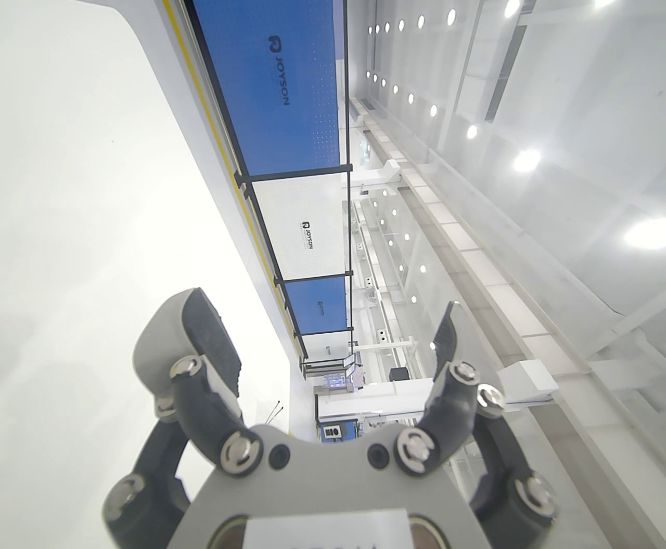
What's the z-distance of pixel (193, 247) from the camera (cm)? Somewhere near 35.8 cm.
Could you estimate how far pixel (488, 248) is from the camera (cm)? 388.7 cm.
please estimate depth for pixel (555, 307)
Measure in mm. About 3025 mm from the camera.
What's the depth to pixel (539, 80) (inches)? It's 104.1 in away.
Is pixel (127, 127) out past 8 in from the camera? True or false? True
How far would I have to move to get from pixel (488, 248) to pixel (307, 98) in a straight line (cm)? It's about 359.1 cm.
